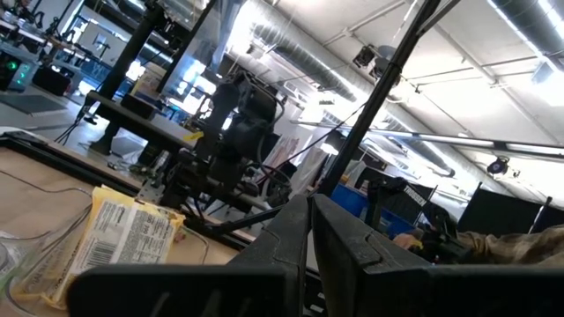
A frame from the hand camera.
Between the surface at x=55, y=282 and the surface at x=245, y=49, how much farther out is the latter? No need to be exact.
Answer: Around 190 inches deeper.
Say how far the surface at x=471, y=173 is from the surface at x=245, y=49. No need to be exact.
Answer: Around 181 inches, point to point.
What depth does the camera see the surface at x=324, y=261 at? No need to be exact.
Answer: I'd estimate 3 inches.
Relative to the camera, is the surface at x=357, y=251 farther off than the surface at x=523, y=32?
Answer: No
